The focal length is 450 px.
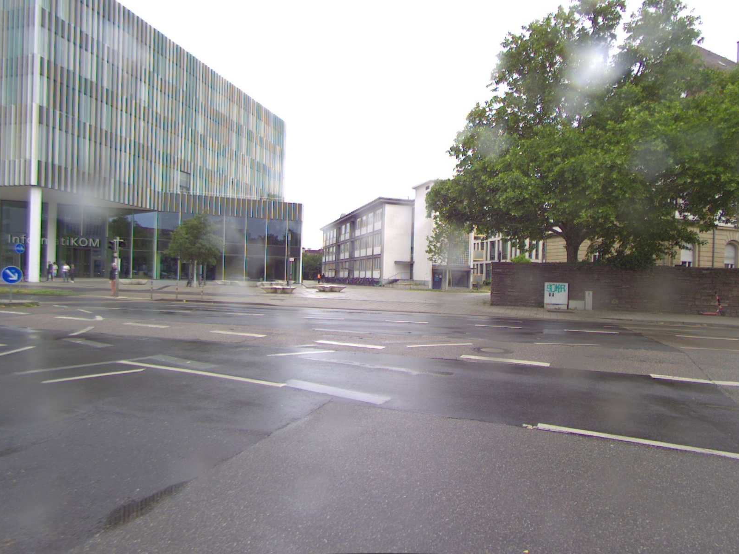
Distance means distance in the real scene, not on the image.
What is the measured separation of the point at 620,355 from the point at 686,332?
558 cm

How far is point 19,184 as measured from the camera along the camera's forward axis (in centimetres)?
4419

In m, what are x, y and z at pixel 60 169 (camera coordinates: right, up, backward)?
(-28.23, 9.45, -42.73)

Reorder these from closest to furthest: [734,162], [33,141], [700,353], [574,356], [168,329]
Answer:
[574,356] → [700,353] → [168,329] → [734,162] → [33,141]

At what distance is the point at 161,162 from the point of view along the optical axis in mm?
54746

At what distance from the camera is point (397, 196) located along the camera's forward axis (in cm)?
6056

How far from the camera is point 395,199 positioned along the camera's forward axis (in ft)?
200

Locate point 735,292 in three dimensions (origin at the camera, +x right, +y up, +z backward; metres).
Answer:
(18.18, -0.75, -21.90)

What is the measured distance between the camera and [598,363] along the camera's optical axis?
23.5 feet

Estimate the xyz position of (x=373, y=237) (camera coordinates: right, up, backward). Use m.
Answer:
(0.68, 5.23, -63.01)

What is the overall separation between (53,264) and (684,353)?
1993 inches

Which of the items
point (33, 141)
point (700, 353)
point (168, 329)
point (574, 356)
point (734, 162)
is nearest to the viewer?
point (574, 356)

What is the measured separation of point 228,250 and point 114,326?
158 ft

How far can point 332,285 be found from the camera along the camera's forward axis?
1361 inches

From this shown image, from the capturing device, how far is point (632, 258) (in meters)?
22.8

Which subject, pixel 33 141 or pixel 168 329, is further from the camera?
pixel 33 141

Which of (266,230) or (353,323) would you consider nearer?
(353,323)

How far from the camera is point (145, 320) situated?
11284 mm

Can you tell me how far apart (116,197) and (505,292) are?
1740 inches

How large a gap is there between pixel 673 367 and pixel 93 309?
562 inches

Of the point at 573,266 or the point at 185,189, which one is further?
the point at 185,189

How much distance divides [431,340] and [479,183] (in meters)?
16.1

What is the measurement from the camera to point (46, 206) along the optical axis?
49925mm
